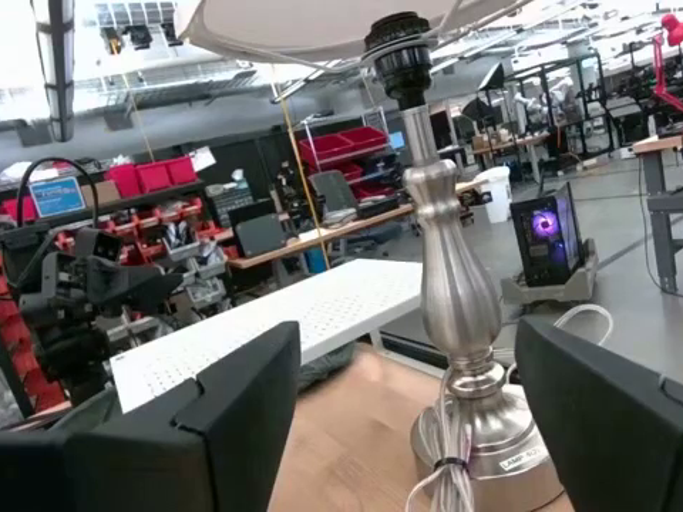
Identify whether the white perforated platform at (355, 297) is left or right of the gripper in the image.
left
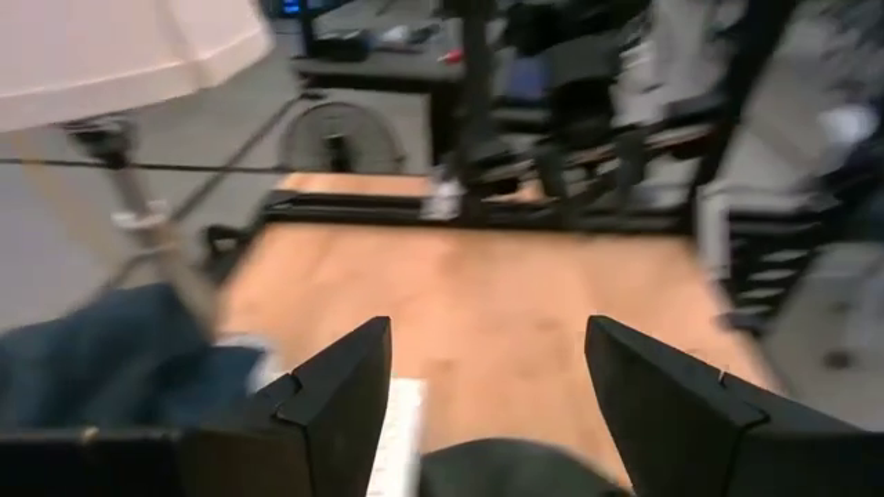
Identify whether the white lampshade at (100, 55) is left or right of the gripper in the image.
left
